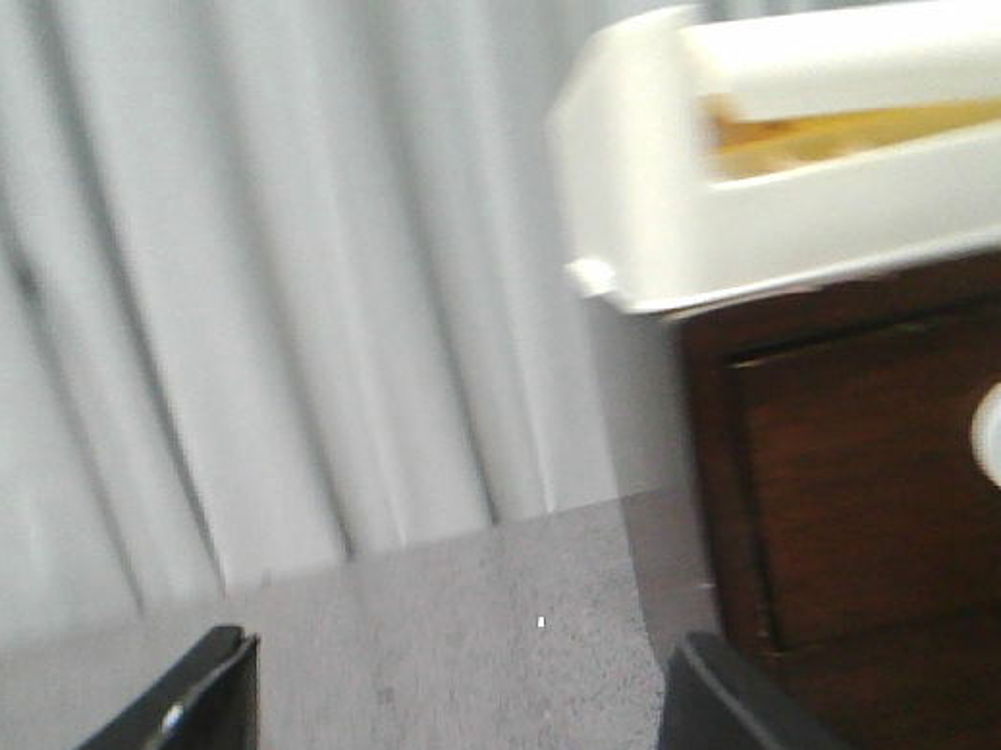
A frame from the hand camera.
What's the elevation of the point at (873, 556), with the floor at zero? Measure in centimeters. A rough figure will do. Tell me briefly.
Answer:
Its height is 14 centimeters.
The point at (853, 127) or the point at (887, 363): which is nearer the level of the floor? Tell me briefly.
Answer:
The point at (887, 363) is lower.
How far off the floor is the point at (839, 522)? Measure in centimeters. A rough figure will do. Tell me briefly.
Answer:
Its height is 15 centimeters.
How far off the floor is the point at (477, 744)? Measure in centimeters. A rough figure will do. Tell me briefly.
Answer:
Its height is 0 centimeters.
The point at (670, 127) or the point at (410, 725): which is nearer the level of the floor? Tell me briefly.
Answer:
The point at (410, 725) is lower.
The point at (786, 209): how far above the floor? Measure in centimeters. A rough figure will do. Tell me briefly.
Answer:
It's 23 centimeters up.
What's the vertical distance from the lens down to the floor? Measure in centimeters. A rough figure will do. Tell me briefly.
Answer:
The camera is at 24 centimeters.
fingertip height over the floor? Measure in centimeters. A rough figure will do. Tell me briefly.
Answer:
I'd estimate 19 centimeters.
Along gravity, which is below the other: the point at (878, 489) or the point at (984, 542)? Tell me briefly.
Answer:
The point at (984, 542) is lower.
